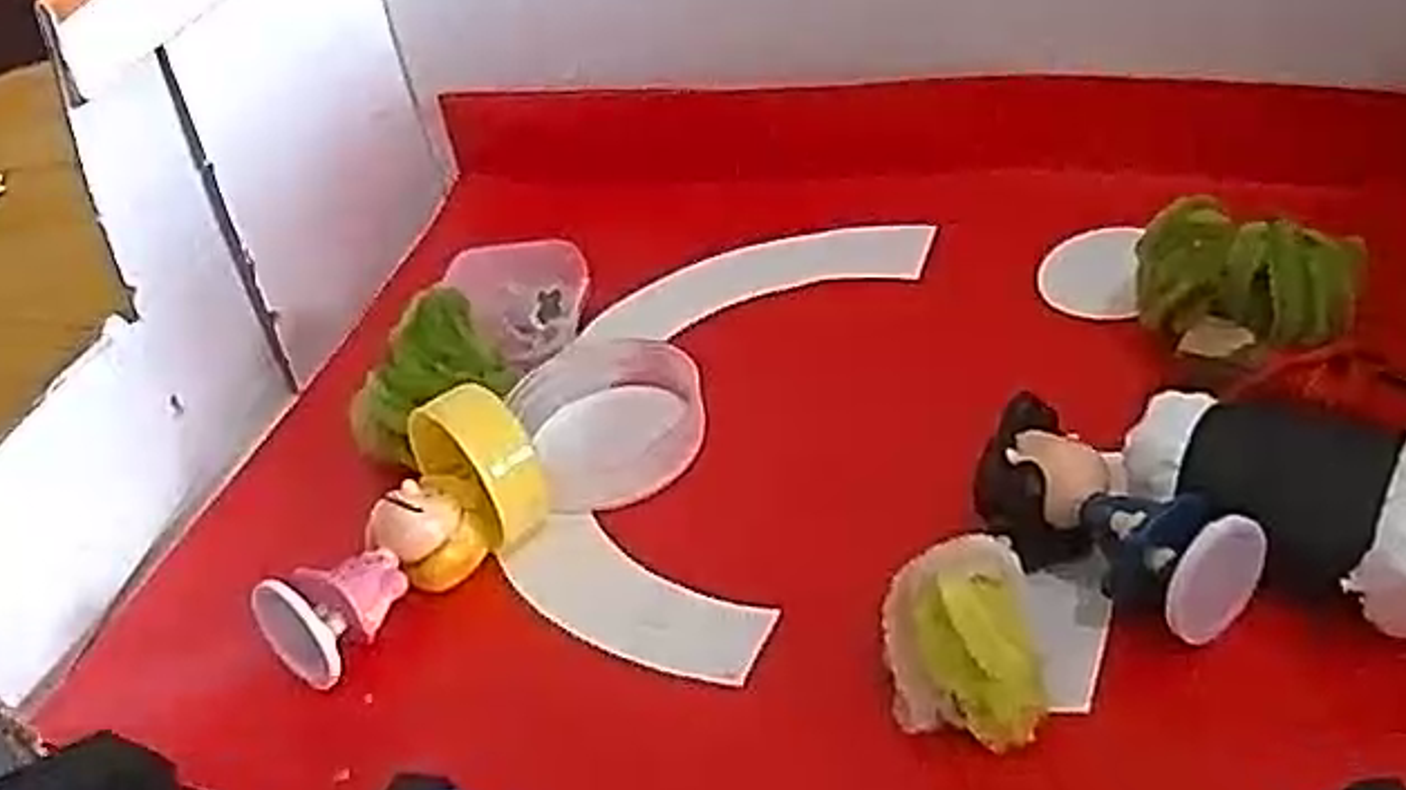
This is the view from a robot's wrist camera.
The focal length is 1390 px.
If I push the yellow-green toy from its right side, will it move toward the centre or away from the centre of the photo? toward the centre
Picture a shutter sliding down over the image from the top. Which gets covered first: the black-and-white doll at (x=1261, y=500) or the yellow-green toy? the black-and-white doll
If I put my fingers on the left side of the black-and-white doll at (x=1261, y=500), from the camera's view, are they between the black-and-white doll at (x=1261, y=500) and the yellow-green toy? yes
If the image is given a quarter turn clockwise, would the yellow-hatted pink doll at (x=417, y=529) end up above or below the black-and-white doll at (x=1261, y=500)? above
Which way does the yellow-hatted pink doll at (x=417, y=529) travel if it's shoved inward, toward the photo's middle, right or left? right
